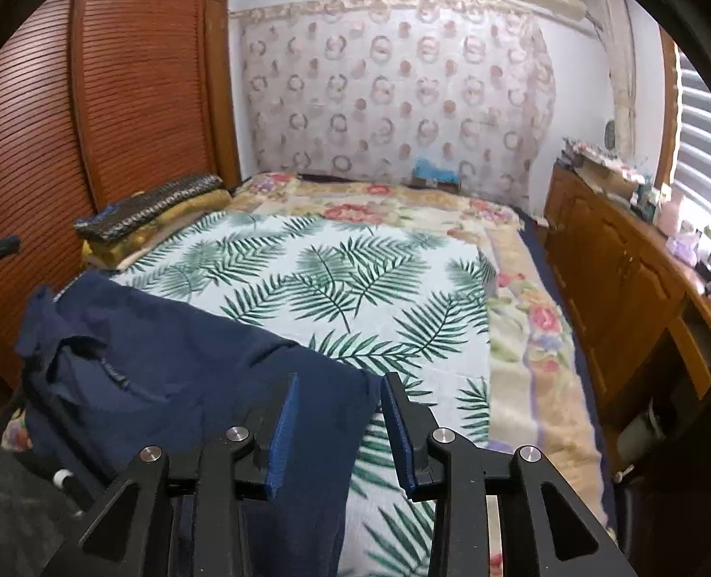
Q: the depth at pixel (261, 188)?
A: Approx. 4.6 feet.
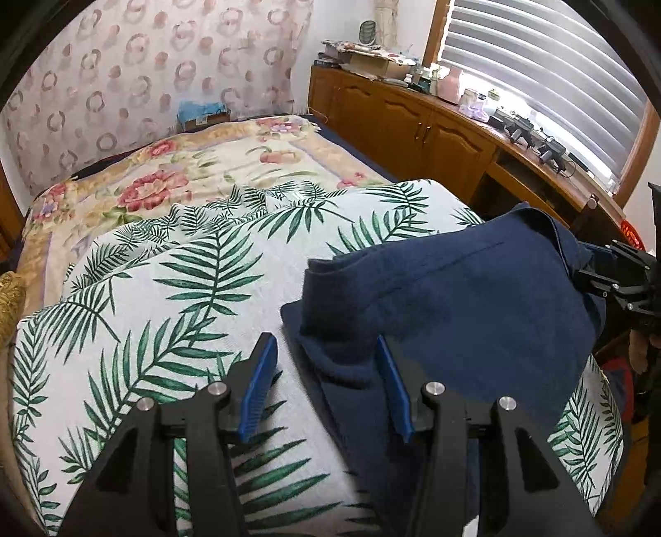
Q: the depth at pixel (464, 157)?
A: Approx. 3.2 feet.
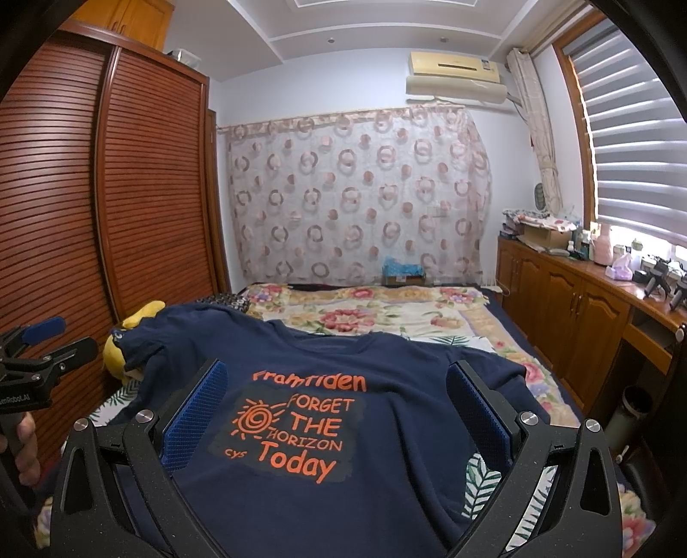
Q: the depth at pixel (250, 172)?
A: Approx. 6.9 feet.
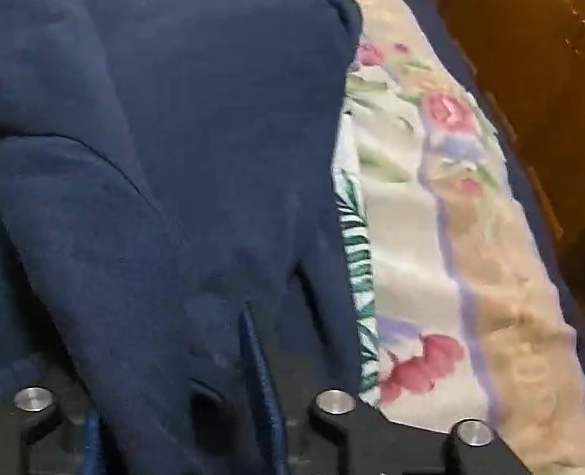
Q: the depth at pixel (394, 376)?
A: Approx. 1.5 feet.
